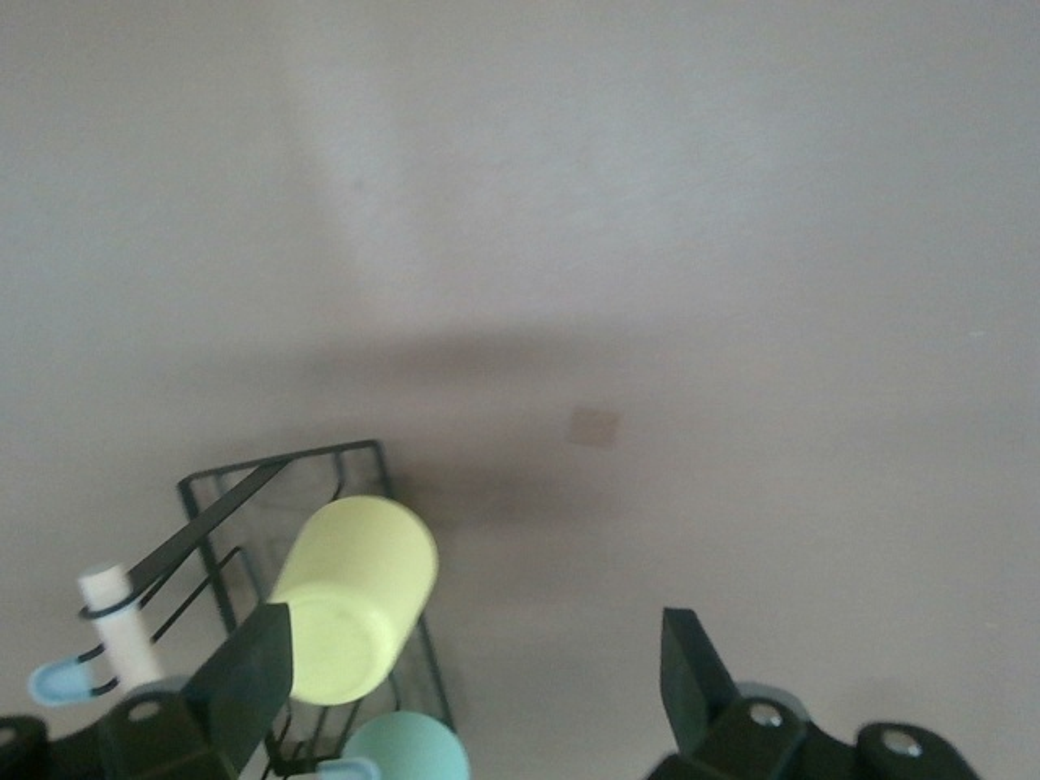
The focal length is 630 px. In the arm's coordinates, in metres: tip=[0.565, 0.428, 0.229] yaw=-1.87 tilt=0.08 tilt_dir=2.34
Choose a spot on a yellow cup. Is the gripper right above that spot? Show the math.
Yellow cup: at (350, 598)
Spot straight below the gripper: (516, 419)
Gap right in the picture ≈ -0.065 m
Gap up in the picture ≈ -0.042 m
Picture right, in the arm's axes = (cos(yaw), sin(yaw)) = (cos(-1.87), sin(-1.87)) = (-0.295, -0.956)
Picture up, in the arm's axes = (-sin(yaw), cos(yaw)) = (0.956, -0.295)
Move = gap right * picture right + gap up * picture up = -0.065 * (-0.295, -0.956) + (-0.042) * (0.956, -0.295) = (-0.021, 0.075) m
Goal = tip + move = (0.565, 0.428) + (-0.021, 0.075) = (0.544, 0.503) m
Distance to move = sqrt((-0.021)^2 + 0.075^2) = 0.078 m
Lined up (within 0.02 m)? 0.078 >= 0.02, so no
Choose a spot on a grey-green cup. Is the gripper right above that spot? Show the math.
Grey-green cup: at (405, 751)
Spot straight below the gripper: (516, 419)
Gap right in the picture ≈ -0.058 m
Gap up in the picture ≈ -0.160 m
Picture right, in the arm's axes = (cos(yaw), sin(yaw)) = (cos(-1.87), sin(-1.87)) = (-0.295, -0.956)
Picture up, in the arm's axes = (-sin(yaw), cos(yaw)) = (0.956, -0.295)
Move = gap right * picture right + gap up * picture up = -0.058 * (-0.295, -0.956) + (-0.160) * (0.956, -0.295) = (-0.136, 0.103) m
Goal = tip + move = (0.565, 0.428) + (-0.136, 0.103) = (0.429, 0.531) m
Distance to move = sqrt((-0.136)^2 + 0.103^2) = 0.171 m
Lined up (within 0.02 m)? 0.171 >= 0.02, so no
